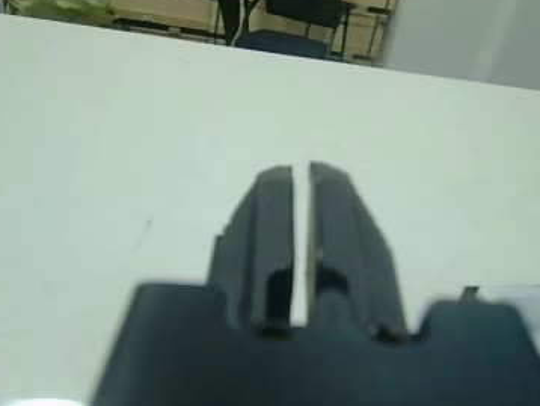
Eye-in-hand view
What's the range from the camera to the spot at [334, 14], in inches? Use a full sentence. The z-distance from the camera to the spot at [334, 14] is 94.3 in.
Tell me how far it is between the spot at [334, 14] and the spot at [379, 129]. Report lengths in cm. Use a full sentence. Between the spot at [334, 14] and the spot at [379, 129], the distance is 213.8 cm.
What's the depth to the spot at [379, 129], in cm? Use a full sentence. In this image, the depth of the spot at [379, 129] is roughly 48.4 cm.
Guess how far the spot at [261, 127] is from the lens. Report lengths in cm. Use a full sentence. The distance between the lens and the spot at [261, 127] is 42.7 cm.
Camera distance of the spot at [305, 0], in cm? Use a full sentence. Measured from the camera, the spot at [305, 0] is 238.8 cm away.
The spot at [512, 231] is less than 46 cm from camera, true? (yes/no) yes
